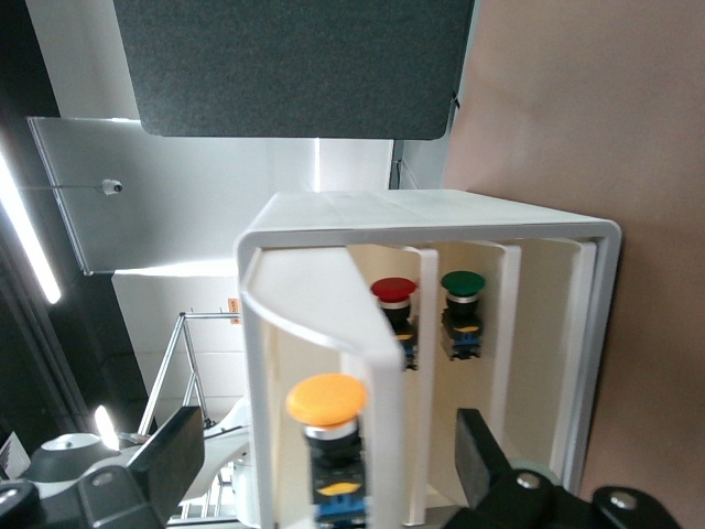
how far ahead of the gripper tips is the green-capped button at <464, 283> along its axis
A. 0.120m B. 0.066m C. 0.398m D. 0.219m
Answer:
D. 0.219m
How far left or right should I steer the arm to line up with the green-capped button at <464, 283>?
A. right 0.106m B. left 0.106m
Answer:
A. right 0.106m
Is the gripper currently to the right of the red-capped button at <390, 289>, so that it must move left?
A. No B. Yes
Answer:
A. No
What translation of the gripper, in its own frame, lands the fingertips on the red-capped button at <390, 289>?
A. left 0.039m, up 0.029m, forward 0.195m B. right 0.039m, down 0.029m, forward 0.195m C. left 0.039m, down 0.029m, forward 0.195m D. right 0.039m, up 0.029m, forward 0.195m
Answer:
D. right 0.039m, up 0.029m, forward 0.195m
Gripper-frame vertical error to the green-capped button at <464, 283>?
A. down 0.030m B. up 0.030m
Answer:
B. up 0.030m
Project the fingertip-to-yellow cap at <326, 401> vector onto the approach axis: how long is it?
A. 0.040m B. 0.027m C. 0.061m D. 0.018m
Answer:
A. 0.040m
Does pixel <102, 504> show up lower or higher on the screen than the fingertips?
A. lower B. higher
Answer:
A. lower
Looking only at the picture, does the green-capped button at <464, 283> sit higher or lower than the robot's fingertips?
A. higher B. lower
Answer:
A. higher
